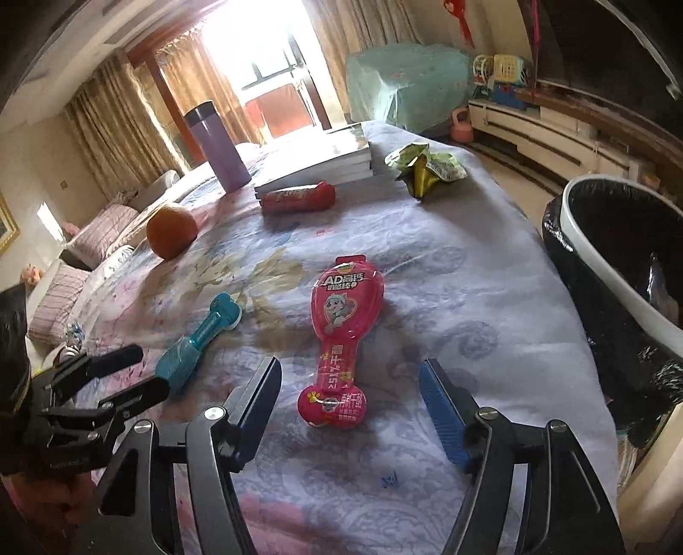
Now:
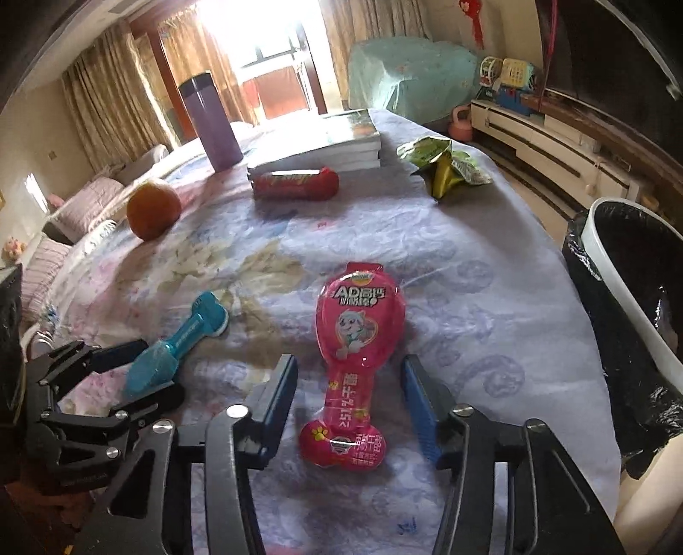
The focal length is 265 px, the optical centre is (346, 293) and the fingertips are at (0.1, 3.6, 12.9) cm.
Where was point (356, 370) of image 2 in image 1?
[342, 341]
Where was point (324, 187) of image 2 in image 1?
[321, 199]
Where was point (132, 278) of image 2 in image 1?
[155, 292]
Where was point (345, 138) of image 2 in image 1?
[341, 153]
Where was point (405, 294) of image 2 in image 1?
[386, 279]
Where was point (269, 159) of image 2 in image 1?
[274, 177]
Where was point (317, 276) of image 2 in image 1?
[315, 273]
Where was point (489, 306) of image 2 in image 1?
[462, 283]
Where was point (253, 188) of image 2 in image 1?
[261, 205]
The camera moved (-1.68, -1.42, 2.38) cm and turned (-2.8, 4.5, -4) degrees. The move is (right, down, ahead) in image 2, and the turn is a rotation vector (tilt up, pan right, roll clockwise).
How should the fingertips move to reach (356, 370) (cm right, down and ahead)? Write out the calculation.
Match in image 1: (342, 341)
Lens distortion: small
With the camera's turn undone = (342, 341) rotated by (2.8, -4.5, 4) degrees = (318, 327)
Shift in y = 327 - 370 = -43 px
Pixels from centre = 327 - 293 = 34 px
Depth = (focal length * move down - pixels from centre * move ahead) / shift = (265 * (-1.42) - 34 * 2.38) / (-43) = (-376.3 - 80.92) / (-43) = -457.22 / (-43) = 10.6 cm
Right of the camera = (x - centre x) * depth / focal length = (356 - 346) * 10.6 / 265 = 0.4 cm
Down from the camera = (y - centre y) * depth / focal length = (370 - 293) * 10.6 / 265 = 3.1 cm
Offset = (right, down, depth) - fingertips = (0.4, 3.1, 10.6) - (0.1, 3.6, 12.9) = (0.3, -0.5, -2.3) cm
Between the fingers? maybe
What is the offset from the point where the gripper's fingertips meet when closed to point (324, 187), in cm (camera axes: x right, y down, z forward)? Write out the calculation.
Match in image 1: (321, 199)
Lens distortion: too large to triangulate
Depth by eye ≈ 21.7 cm
Right of the camera ≈ -1.9 cm
Down from the camera ≈ -9.3 cm
Offset = (right, down, depth) - fingertips = (-1.9, -9.3, 21.7) - (0.1, 3.6, 12.9) = (-2.0, -12.9, 8.8) cm
Between the fingers? no
